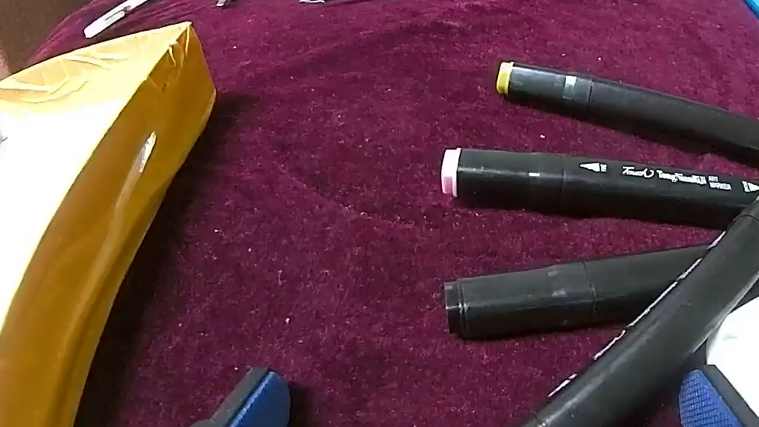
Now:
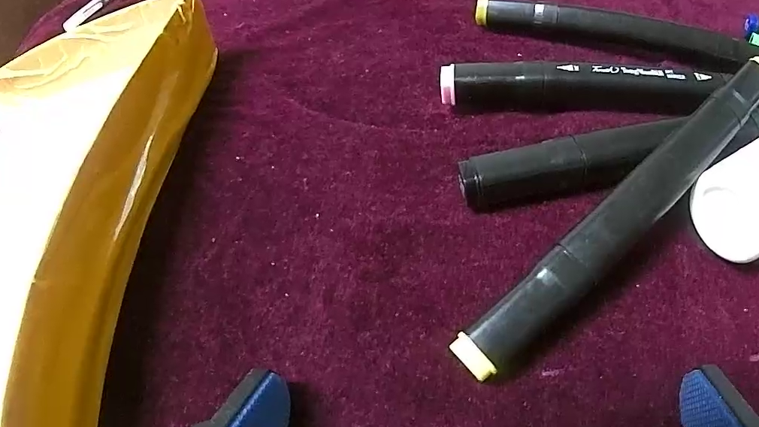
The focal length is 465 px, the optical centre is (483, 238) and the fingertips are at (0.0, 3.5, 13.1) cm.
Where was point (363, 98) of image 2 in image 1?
[357, 175]
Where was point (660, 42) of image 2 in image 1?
[706, 134]
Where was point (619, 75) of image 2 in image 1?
[653, 180]
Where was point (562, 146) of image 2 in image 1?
[569, 275]
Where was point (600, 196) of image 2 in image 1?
[609, 335]
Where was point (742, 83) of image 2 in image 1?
out of view
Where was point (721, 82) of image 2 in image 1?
out of view
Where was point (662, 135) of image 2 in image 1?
[684, 268]
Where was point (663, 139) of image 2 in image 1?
[683, 275]
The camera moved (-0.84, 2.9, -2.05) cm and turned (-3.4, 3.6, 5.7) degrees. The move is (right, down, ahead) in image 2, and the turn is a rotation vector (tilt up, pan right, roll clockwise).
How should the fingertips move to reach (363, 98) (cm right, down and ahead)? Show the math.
In image 1: (357, 175)
Lens distortion: too large to triangulate
Estimated depth ≈ 17.0 cm
Right of the camera ≈ -4.7 cm
Down from the camera ≈ -5.4 cm
Offset = (right, down, depth) − fingertips = (-4.7, -5.4, 17.0) − (0.0, 3.5, 13.1) = (-4.7, -8.9, 3.9) cm
Would the fingertips close on that exact spot? no
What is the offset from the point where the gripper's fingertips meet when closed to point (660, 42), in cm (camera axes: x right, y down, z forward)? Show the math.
In image 1: (706, 134)
Lens distortion: too large to triangulate
Estimated depth ≈ 18.0 cm
Right of the camera ≈ 7.7 cm
Down from the camera ≈ -8.6 cm
Offset = (right, down, depth) − fingertips = (7.7, -8.6, 18.0) − (0.0, 3.5, 13.1) = (7.7, -12.1, 4.9) cm
Would the fingertips close on that exact spot? no
